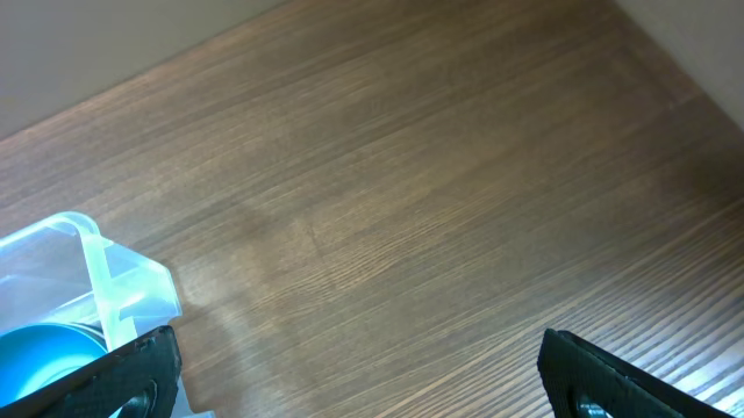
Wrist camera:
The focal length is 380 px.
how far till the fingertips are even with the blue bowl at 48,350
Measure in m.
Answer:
0.19
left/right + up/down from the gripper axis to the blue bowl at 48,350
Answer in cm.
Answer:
30 left and 20 down
